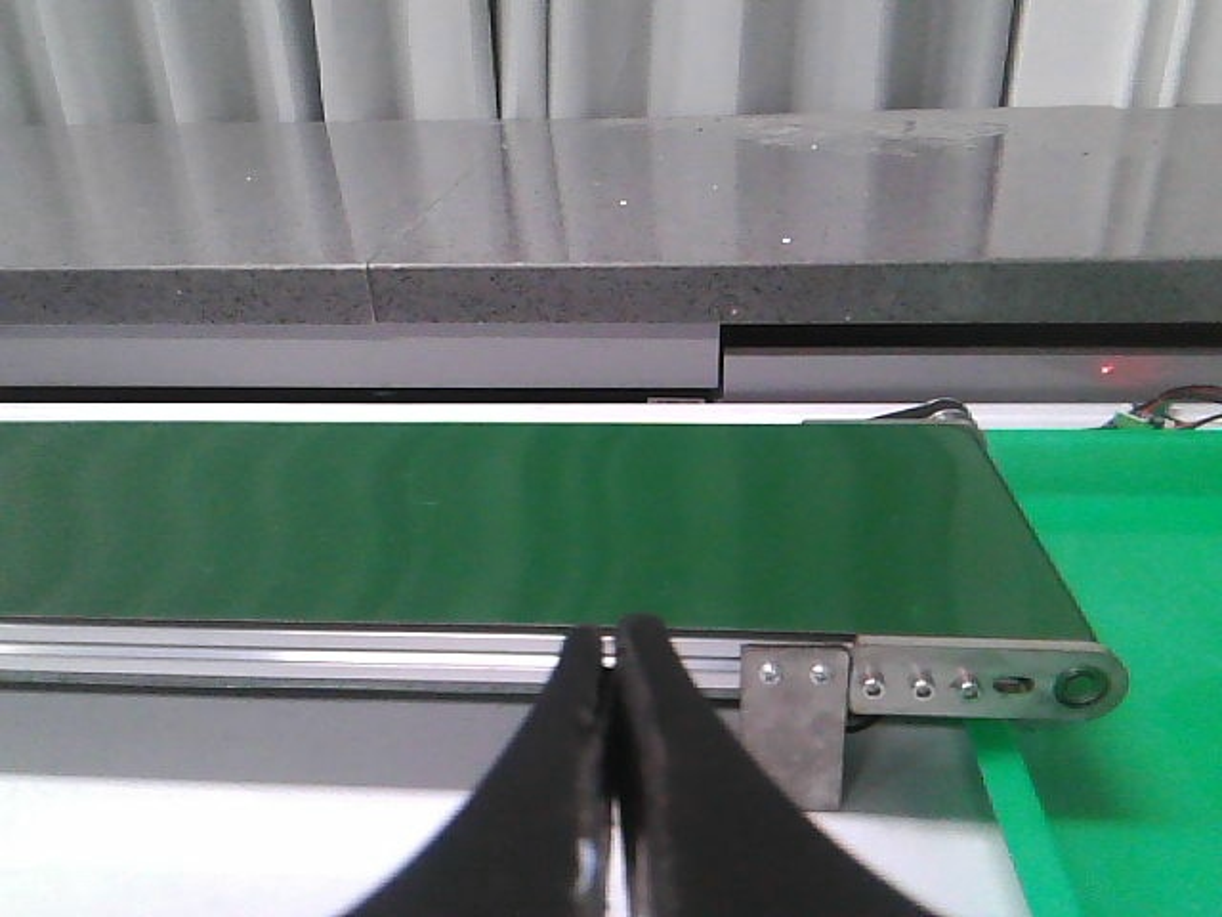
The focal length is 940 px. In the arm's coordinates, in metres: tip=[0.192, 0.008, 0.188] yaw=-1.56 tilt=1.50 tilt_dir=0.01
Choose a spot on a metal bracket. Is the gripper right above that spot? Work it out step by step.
Metal bracket: pixel (791, 686)
Where the gripper would land: below the picture
Offset right in the picture ~ 0.054 m
Offset up in the picture ~ 0.145 m
Picture right, in the arm's axes = (cos(yaw), sin(yaw)) = (cos(-1.56), sin(-1.56)) = (0.011, -1.000)
Picture up, in the arm's axes = (-sin(yaw), cos(yaw)) = (1.000, 0.011)
Move = offset right * picture right + offset up * picture up = 0.054 * (0.011, -1.000) + 0.145 * (1.000, 0.011) = (0.146, -0.052) m
Target = tip + move = (0.192, 0.008) + (0.146, -0.052) = (0.338, -0.044) m
Length of the move = sqrt(0.146**2 + (-0.052)**2) = 0.155 m
Lined up (within 0.02 m)? 0.155 >= 0.02, so no
